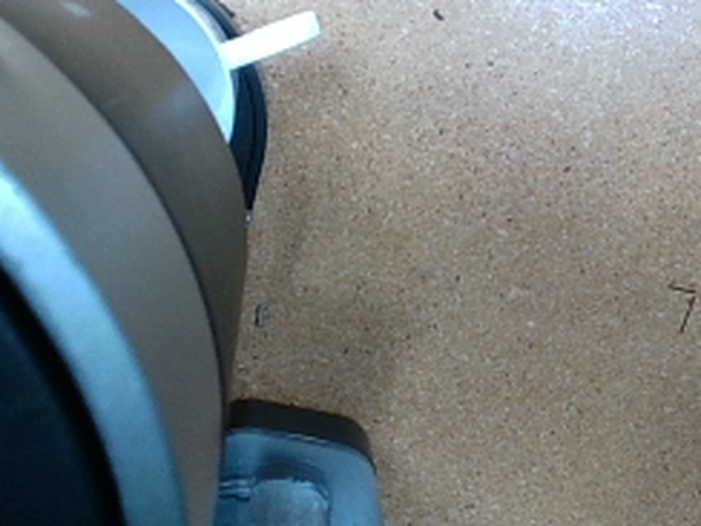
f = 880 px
foreground pick, the point at (76, 375) vs the point at (495, 518)	The point at (76, 375).
the point at (578, 498) depth	43 centimeters.
sensor-to-point at (265, 173) distance	37 centimeters.
